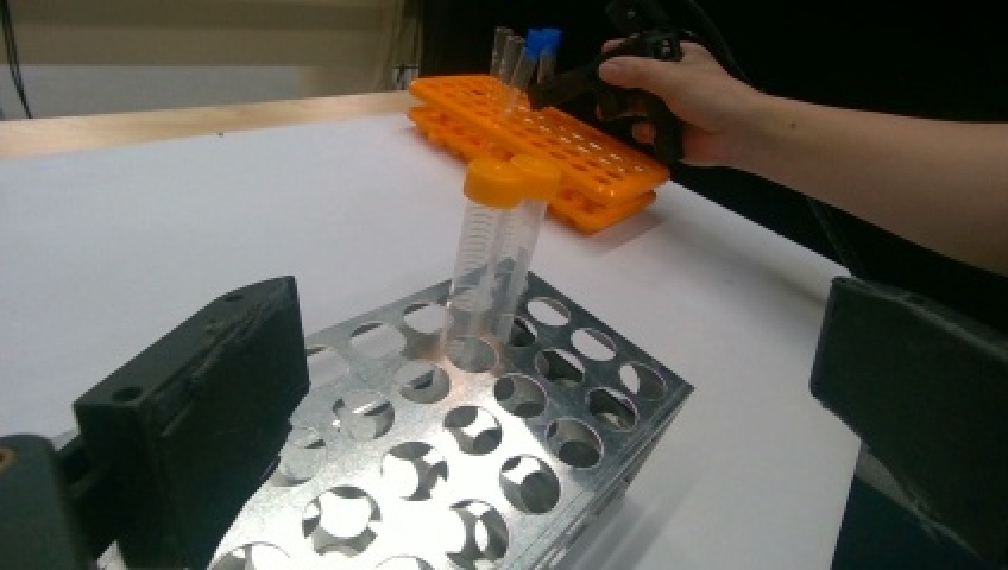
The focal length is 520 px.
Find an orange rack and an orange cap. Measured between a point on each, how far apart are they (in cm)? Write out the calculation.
Orange rack: at (481, 127), depth ≈ 45.7 cm
Orange cap: at (495, 181), depth ≈ 17.6 cm
Offset in the image plane ≈ 10.6 cm
Depth offset = 45.7 - 17.6 = 28.1 cm
Straight-line distance = sqrt(offset in the image plane^2 + depth offset^2) = sqrt(10.6^2 + 28.1^2) = 30.0 cm
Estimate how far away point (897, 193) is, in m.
0.363
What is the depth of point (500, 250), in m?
0.200
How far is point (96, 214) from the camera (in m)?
0.306
